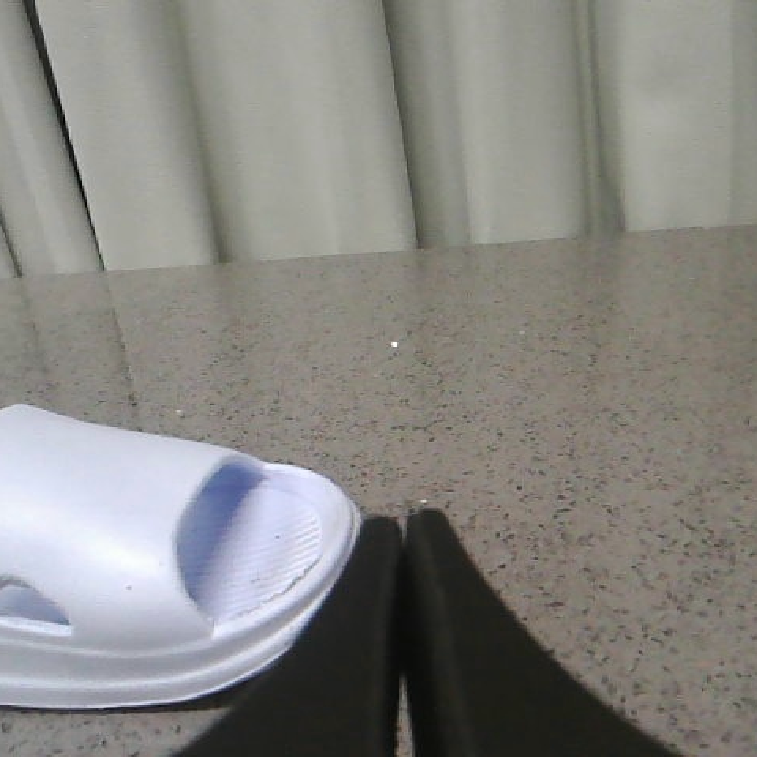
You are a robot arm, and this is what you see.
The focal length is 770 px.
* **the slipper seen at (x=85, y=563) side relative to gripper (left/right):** left
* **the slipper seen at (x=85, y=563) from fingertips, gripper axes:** left: 0.086 m, down: 0.054 m, forward: 0.080 m
